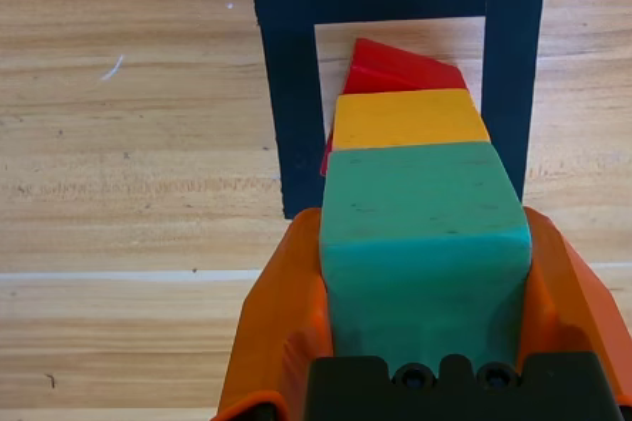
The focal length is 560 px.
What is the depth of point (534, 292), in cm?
10.5
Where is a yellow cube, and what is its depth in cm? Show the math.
Position in the image: (433, 115)
Edges: (335, 122), (478, 114)
Apparent size = √((478 - 335)² + (122 - 114)²) = 143 px
Actual size ≈ 3.9 cm
Distance = focal length · actual size / apparent size = 560 · 3.9 / 143 = 15.3 cm
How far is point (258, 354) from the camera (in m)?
0.093
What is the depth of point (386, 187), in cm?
11.8
